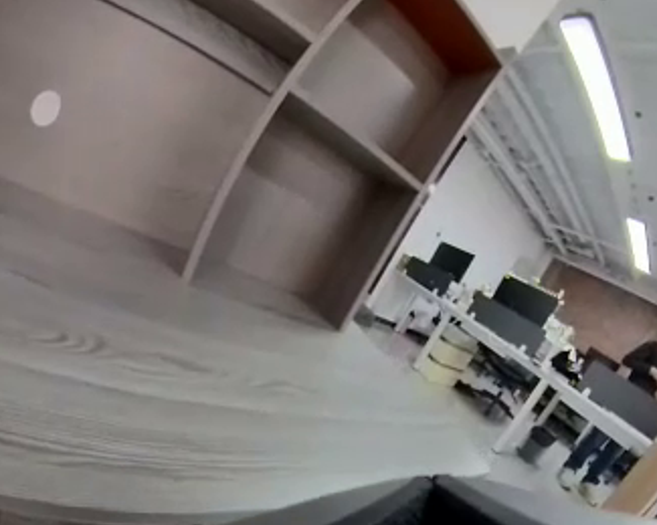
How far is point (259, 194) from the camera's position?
1.748 feet

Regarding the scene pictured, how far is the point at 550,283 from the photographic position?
4.294m

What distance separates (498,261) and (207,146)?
4771mm

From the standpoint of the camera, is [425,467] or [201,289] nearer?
[425,467]

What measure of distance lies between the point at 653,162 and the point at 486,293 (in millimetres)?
2071

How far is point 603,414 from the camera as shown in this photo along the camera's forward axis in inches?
47.32

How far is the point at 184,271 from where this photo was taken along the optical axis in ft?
1.317

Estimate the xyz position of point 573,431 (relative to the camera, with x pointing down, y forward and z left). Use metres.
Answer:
(2.247, 2.801, -3.272)

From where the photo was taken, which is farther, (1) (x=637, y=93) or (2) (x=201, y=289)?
(1) (x=637, y=93)

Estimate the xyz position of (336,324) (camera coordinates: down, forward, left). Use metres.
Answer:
(0.105, 0.521, -0.012)

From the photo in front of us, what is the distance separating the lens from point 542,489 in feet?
4.662

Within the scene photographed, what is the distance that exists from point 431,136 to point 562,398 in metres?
2.072

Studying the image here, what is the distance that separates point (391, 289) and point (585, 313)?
3.146 m

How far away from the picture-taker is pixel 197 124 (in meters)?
0.463

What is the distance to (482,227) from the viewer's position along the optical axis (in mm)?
4083

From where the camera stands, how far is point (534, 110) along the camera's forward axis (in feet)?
7.671

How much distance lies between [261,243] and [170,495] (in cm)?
45.4

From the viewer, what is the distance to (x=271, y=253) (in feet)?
1.864

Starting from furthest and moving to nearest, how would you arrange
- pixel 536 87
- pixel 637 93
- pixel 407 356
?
pixel 407 356 → pixel 536 87 → pixel 637 93

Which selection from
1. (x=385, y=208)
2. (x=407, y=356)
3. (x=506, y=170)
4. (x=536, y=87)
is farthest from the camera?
(x=506, y=170)

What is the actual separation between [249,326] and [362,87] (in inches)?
17.02

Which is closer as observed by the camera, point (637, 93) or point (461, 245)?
point (637, 93)

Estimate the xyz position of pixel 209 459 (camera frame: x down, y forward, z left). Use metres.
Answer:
(0.112, 0.162, 0.079)
